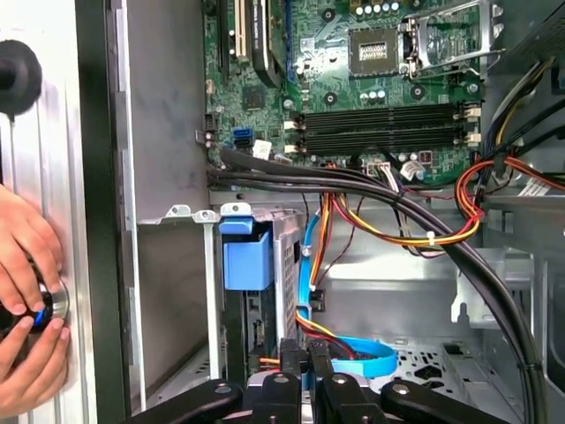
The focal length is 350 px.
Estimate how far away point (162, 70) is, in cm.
27.0
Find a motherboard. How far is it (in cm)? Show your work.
Location: (319, 83)
Edge pixels: (206, 92), (480, 92)
Size in pixels = 480 - 206 = 274 px
True size ≈ 24.2 cm
Depth = focal length * true size / size in pixels = 350 * 24.2 / 274 = 30.9 cm
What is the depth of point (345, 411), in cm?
9.1
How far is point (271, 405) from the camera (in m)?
0.10
